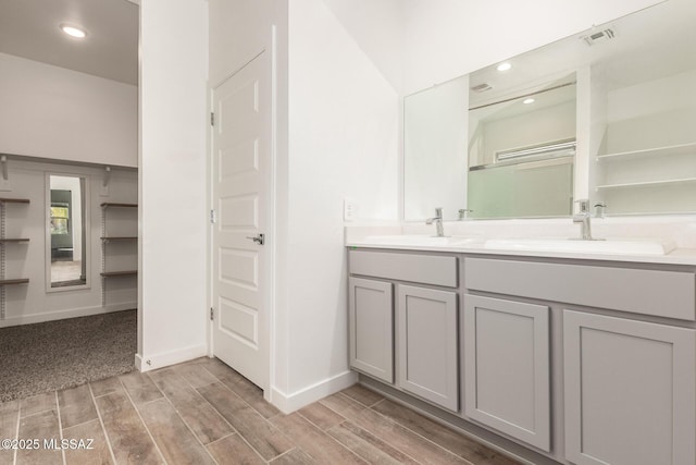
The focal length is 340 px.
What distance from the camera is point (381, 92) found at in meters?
2.26

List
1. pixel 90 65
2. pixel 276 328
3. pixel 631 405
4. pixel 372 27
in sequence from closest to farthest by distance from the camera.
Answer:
pixel 631 405, pixel 276 328, pixel 372 27, pixel 90 65

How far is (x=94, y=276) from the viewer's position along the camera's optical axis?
12.7ft

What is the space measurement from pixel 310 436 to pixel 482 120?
1.94 m

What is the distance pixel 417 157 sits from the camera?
2354mm

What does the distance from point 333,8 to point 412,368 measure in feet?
6.63

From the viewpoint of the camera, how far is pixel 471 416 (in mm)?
1435

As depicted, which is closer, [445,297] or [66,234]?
[445,297]

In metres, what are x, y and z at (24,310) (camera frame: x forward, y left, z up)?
(3.48, 3.34, -0.81)

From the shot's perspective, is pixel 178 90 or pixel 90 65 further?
pixel 90 65

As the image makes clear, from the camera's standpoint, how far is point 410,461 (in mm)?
1354

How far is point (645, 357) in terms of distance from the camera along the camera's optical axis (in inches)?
40.4

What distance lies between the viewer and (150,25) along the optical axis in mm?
2268

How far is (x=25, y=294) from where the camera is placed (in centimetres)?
348

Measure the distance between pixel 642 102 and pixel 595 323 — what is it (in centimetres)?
108

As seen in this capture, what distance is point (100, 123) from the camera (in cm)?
366

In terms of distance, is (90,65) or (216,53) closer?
(216,53)

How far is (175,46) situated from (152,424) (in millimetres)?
2382

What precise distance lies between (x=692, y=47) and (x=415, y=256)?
1.43 meters

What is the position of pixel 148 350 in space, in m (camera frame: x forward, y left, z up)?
(2.24, 1.33, -0.78)

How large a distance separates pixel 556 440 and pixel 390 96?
209 cm

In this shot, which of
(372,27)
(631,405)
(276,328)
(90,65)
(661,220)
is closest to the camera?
(631,405)

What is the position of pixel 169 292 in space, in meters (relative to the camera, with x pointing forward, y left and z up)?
(2.35, 1.25, -0.42)
